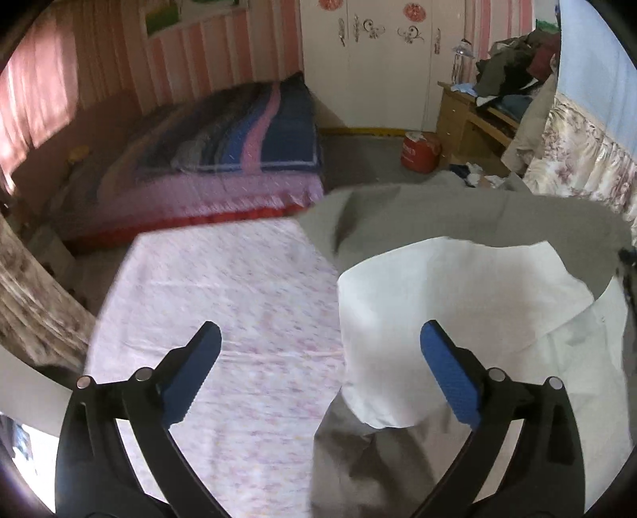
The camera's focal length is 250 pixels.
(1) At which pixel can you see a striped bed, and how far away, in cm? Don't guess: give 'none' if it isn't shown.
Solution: (239, 135), 103.4 cm
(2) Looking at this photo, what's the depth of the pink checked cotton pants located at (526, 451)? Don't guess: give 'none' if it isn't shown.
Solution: none
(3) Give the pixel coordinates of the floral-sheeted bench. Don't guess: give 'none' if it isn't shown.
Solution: (222, 303)
